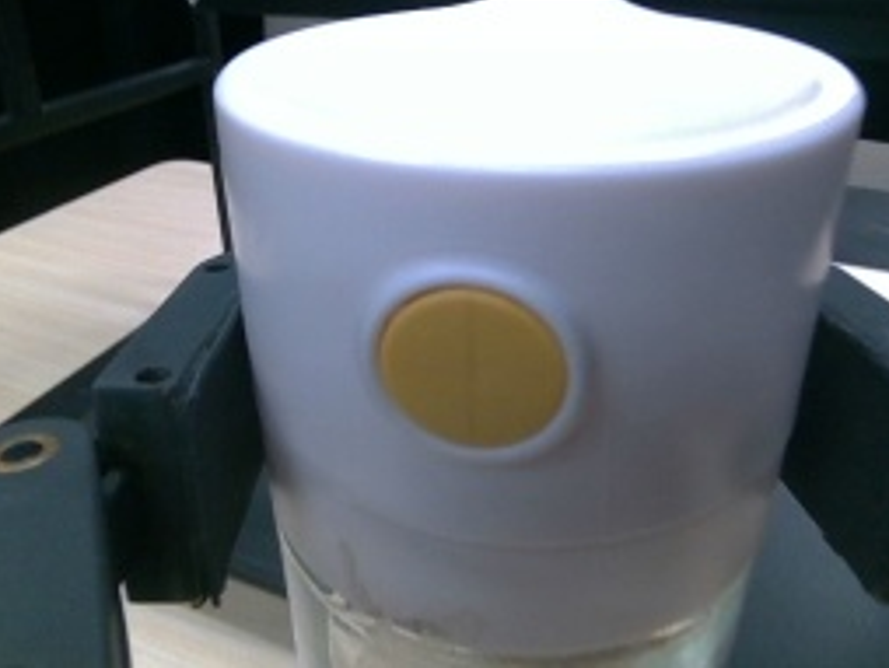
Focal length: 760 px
**Determine whether the round yellow button is wider than 3 cm. Write 1 for yes and 0 for no.**
0

**How far off is the round yellow button from whoever took this picture? (in cm)**
5.9

